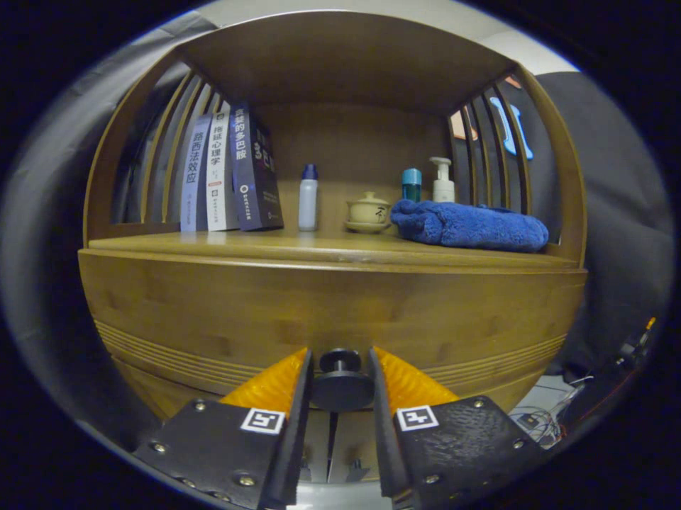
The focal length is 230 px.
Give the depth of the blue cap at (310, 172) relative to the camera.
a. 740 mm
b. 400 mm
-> b.
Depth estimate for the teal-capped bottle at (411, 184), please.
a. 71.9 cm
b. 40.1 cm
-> b.
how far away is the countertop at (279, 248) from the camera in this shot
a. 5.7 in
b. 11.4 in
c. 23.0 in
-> a.
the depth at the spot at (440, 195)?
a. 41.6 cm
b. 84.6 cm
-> a.
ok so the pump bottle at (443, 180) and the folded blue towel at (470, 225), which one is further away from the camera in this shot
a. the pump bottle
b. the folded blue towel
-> a.
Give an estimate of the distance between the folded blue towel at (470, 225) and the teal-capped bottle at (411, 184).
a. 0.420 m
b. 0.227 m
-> b.
